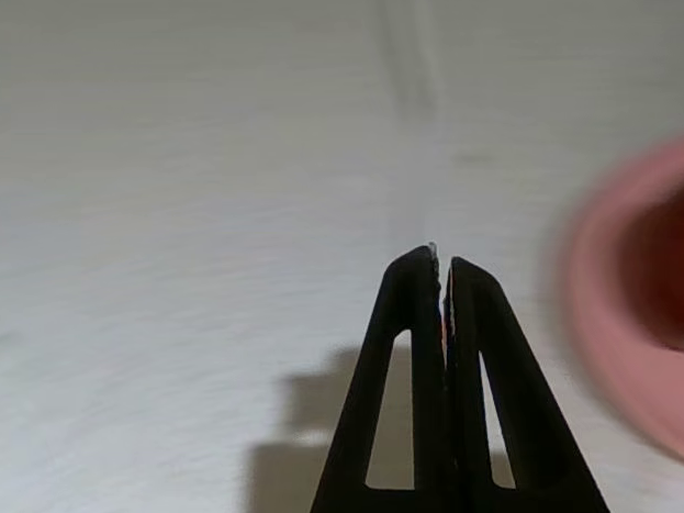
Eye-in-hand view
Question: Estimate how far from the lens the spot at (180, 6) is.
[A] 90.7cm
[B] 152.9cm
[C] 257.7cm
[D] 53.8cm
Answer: D

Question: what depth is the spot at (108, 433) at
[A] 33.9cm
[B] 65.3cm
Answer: A

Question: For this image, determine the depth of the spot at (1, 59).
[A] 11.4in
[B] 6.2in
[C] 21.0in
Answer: C

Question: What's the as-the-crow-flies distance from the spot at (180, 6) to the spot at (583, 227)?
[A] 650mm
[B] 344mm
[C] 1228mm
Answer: B

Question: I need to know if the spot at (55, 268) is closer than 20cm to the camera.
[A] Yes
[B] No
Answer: B

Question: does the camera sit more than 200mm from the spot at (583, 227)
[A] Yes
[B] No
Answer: A

